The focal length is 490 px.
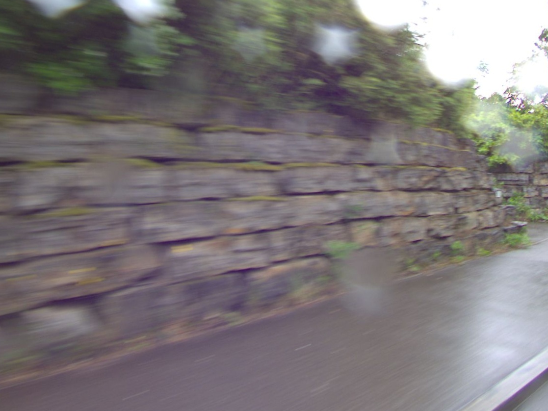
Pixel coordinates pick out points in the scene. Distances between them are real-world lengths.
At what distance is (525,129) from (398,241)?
1050cm

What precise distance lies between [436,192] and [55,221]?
6275mm

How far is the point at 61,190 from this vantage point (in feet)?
12.6

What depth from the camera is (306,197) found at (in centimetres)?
581

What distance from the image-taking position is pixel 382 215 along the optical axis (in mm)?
7144

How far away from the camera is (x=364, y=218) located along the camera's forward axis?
667 centimetres

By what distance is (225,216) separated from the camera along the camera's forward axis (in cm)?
493

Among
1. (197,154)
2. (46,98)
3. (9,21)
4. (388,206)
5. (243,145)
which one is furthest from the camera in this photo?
(388,206)

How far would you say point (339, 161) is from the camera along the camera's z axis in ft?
20.9

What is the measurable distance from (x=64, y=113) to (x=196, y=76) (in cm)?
192

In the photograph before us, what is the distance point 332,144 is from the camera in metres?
6.31

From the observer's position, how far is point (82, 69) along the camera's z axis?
13.4 ft

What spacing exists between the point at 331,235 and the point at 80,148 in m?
3.18

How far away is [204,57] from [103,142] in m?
1.92

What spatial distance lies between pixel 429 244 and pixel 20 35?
6.33m

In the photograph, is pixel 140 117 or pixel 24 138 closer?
pixel 24 138

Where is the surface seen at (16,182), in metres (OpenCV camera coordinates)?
(-1.92, -0.16, 3.54)

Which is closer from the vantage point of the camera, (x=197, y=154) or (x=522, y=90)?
(x=197, y=154)

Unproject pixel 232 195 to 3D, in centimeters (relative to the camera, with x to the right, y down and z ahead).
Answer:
(-43, -10, 499)

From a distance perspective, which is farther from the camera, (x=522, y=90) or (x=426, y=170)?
(x=522, y=90)

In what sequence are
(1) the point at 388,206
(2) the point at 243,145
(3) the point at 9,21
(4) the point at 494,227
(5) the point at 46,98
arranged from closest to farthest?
1. (3) the point at 9,21
2. (5) the point at 46,98
3. (2) the point at 243,145
4. (1) the point at 388,206
5. (4) the point at 494,227

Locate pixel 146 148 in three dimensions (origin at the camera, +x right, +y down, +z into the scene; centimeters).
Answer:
(-116, -49, 436)

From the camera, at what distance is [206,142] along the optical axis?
488cm
